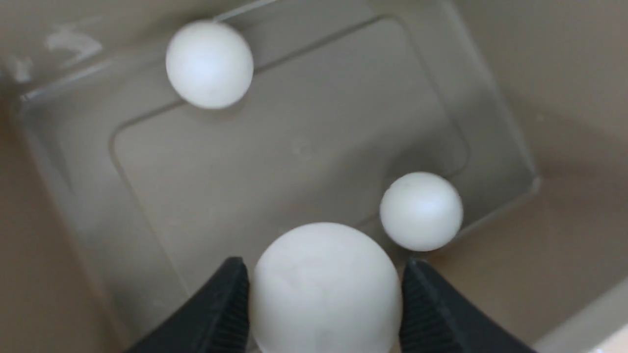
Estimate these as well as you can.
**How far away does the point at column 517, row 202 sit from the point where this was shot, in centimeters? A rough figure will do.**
25

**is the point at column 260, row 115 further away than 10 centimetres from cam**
Yes.

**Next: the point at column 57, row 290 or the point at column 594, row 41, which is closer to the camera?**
point at column 57, row 290

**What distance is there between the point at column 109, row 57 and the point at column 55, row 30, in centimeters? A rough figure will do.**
3

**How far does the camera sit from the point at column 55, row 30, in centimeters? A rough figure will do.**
19

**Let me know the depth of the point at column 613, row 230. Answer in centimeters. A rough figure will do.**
19

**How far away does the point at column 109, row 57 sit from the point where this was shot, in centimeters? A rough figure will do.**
21

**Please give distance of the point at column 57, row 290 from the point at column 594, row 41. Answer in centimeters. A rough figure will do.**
26

